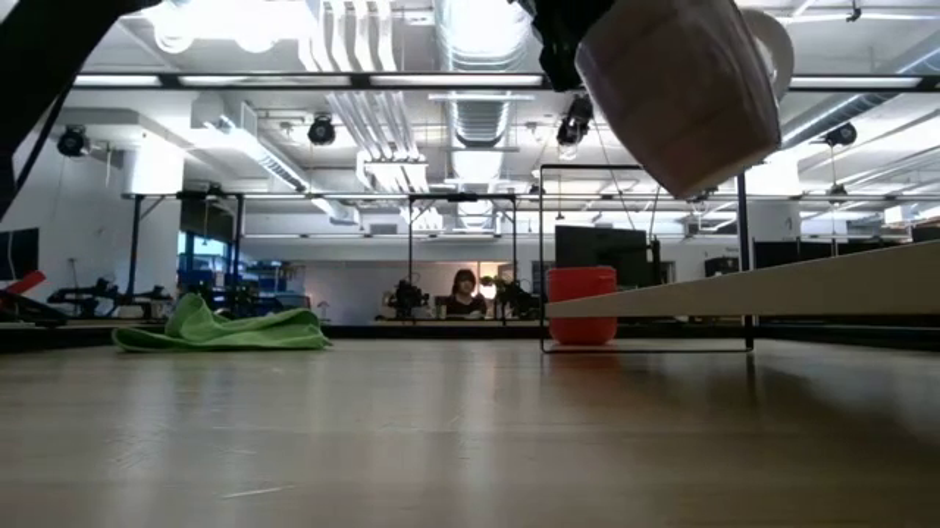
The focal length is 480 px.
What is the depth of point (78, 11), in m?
0.37
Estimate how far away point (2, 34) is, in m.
0.36
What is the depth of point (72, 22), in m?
0.38
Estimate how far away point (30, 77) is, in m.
0.37
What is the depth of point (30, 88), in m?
0.38
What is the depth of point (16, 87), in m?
0.37
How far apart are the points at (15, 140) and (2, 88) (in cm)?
4.6
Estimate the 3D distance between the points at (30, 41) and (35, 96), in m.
0.04
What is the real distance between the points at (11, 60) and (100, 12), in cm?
7.4
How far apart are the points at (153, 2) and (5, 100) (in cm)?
13.8
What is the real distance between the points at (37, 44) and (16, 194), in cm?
12.5
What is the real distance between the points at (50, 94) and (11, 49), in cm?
3.9
